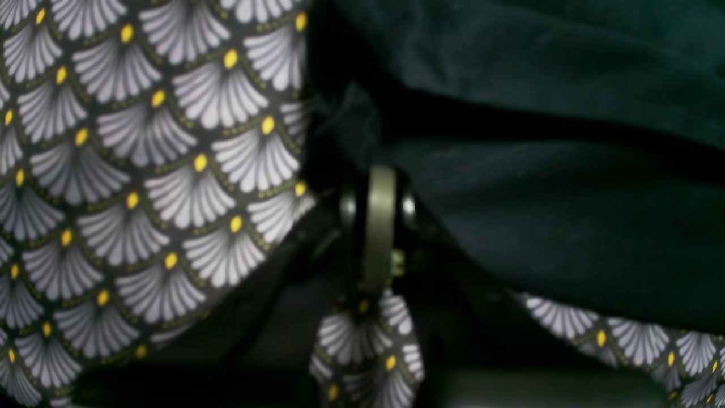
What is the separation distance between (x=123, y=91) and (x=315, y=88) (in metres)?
0.067

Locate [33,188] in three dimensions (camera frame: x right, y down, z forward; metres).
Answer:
(-0.121, -0.007, 0.109)

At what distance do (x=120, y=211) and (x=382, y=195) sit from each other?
9.7 centimetres

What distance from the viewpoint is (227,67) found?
10.8cm

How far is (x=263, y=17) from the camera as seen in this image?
0.106m

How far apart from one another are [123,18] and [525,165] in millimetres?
153

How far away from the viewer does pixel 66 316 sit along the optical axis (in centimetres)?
11.5

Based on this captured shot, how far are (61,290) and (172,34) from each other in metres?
0.103

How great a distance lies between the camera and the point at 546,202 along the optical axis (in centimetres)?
12.2

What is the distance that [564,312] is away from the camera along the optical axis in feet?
0.398

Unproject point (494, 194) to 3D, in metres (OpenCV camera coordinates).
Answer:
(0.049, -0.005, 0.120)

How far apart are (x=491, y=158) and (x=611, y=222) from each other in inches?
2.24

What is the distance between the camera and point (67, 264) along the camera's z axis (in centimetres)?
11.3

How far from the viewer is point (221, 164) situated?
112 millimetres

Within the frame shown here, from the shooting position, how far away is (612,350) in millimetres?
125

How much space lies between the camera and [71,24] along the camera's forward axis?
0.336 ft

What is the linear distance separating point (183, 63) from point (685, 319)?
21.7 cm

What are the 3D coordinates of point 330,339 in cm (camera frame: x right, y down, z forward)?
(-1.5, 5.1, 12.0)
